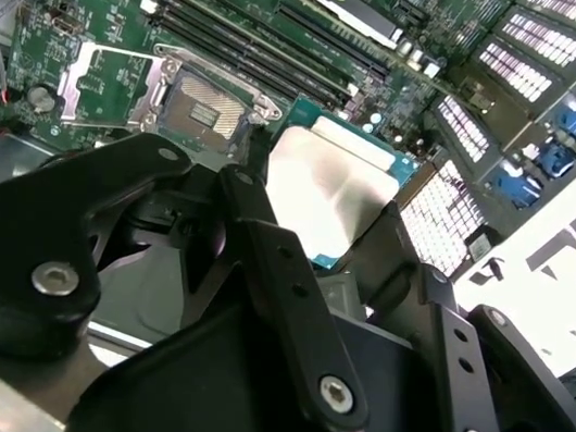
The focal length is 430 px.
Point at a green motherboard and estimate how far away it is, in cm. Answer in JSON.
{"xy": [242, 24], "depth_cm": 26.7}
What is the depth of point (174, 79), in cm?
30.9
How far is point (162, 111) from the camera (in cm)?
32.3
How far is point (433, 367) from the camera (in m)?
0.087
